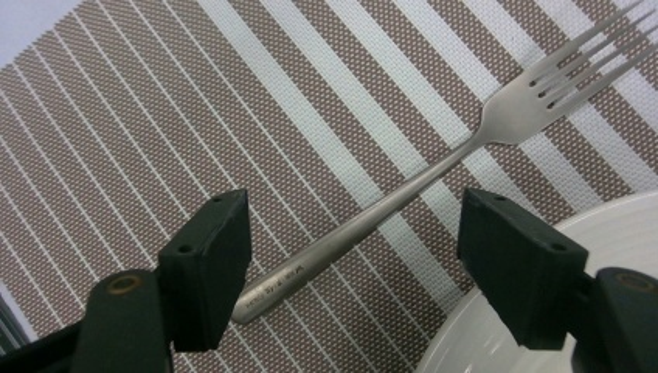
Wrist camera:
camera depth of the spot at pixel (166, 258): 7 cm
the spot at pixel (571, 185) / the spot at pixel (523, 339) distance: 10 cm
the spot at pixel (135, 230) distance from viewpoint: 16 cm
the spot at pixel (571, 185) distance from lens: 14 cm
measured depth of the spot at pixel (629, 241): 11 cm
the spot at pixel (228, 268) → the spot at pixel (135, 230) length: 10 cm
